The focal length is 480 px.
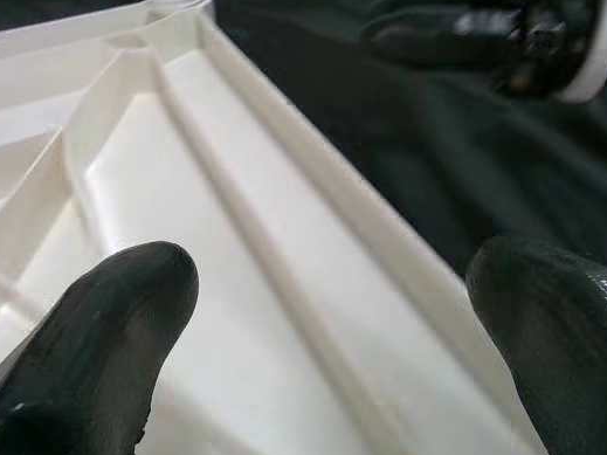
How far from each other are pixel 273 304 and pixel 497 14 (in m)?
0.165

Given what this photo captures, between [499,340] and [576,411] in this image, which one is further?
[499,340]

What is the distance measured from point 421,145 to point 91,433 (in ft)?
0.795

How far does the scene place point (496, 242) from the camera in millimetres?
93

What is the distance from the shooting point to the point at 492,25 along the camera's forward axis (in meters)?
0.215

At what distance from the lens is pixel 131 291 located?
0.241 feet

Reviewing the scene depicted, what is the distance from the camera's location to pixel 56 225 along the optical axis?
20.0 centimetres

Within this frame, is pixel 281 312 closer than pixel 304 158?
Yes

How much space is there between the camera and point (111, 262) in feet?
0.273

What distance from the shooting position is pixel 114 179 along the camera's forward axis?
0.730ft

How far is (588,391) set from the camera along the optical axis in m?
0.067

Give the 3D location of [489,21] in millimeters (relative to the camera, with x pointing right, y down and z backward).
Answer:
(83, -92, -216)

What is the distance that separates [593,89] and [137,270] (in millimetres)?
218

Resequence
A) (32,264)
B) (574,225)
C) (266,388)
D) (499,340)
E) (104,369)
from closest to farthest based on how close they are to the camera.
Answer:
(104,369) < (499,340) < (266,388) < (32,264) < (574,225)

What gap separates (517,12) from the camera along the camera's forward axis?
0.698ft

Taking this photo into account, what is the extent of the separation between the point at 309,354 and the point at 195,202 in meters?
0.091

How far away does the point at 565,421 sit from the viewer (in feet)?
0.234

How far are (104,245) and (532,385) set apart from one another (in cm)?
16.4

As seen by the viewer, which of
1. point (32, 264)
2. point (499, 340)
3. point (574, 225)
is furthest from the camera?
point (574, 225)

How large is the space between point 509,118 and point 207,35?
0.623 feet

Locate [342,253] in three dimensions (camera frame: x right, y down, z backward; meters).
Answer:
(0.014, 0.010, -0.179)

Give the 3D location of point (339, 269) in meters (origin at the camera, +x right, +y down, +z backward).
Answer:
(0.013, 0.015, -0.172)
